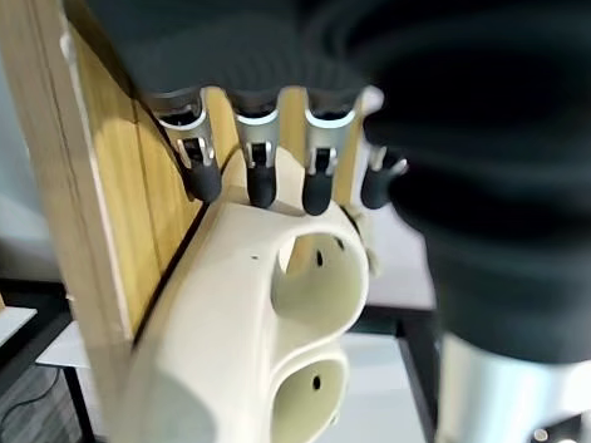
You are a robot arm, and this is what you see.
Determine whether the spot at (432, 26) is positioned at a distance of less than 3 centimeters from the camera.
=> nope
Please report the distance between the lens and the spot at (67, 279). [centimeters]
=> About 9.7 centimeters.
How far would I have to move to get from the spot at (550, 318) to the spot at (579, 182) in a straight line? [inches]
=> About 1.3 inches.
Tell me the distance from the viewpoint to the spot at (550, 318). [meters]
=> 0.061 meters from the camera.
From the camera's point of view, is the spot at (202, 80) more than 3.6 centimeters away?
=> yep
